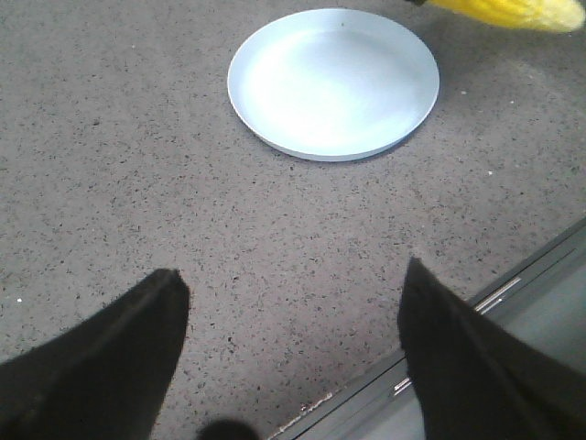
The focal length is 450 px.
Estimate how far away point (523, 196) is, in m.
0.339
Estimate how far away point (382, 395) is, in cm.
26.7
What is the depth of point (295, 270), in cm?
31.4
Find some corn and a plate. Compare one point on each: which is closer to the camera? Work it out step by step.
Corn: pixel (552, 16), depth: about 26.5 cm
Plate: pixel (330, 84), depth: about 40.5 cm
Comparison: 26.5 < 40.5
Closer: corn
